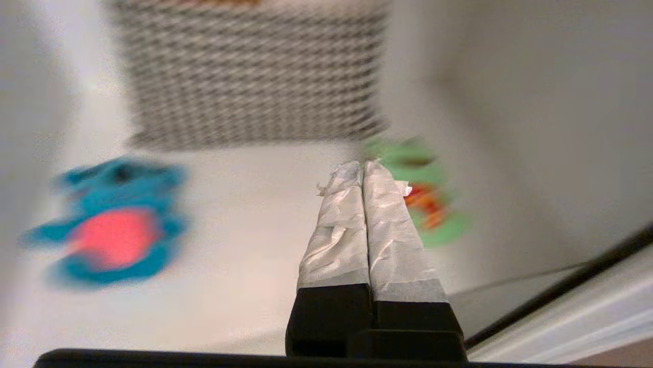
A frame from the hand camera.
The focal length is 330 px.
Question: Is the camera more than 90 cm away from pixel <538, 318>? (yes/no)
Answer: No

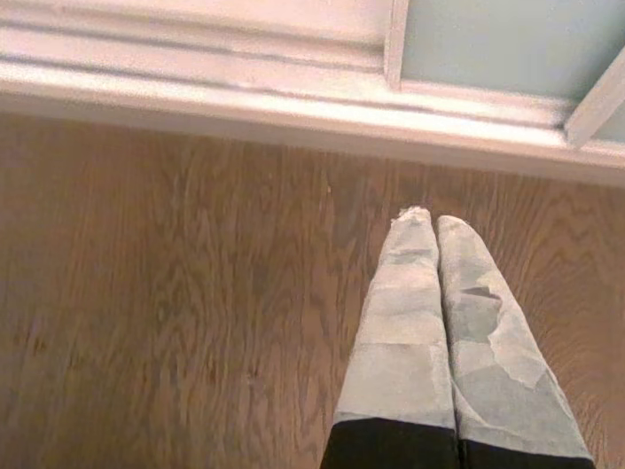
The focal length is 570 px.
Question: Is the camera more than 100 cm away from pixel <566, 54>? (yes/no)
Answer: No

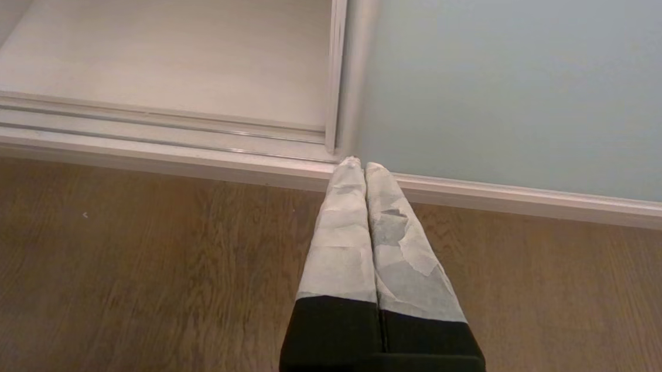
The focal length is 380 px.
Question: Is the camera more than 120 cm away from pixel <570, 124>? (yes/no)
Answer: No

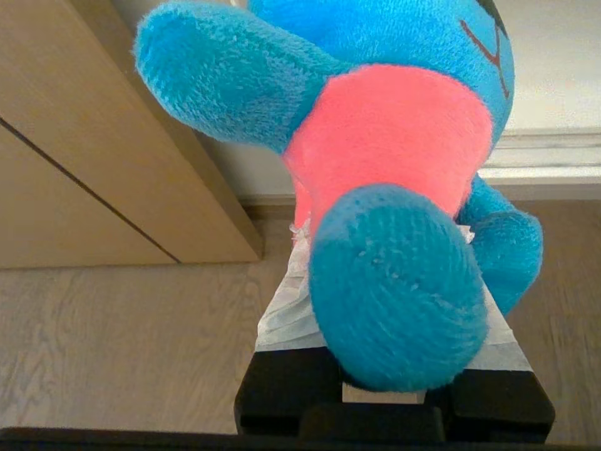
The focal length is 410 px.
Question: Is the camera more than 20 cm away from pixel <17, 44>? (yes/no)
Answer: Yes

